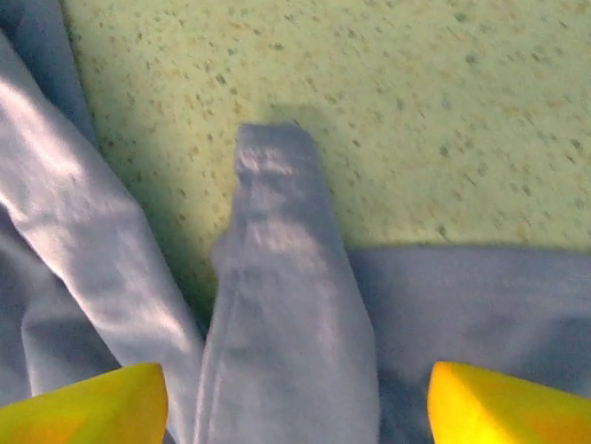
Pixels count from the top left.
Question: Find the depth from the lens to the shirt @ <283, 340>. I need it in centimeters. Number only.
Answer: 15.9

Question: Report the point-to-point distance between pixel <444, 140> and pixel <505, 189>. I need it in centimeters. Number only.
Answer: 3.0

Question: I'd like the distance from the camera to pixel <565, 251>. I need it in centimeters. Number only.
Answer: 16.8

